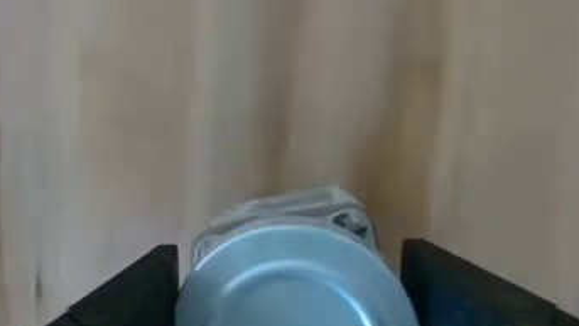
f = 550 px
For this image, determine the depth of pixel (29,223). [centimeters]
Maybe 20.4 cm.
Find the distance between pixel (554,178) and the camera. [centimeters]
Roughly 20.5 cm from the viewpoint.
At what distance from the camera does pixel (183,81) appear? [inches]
8.0 in, roughly.
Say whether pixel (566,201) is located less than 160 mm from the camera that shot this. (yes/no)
No.
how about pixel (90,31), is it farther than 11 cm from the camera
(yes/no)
Yes.
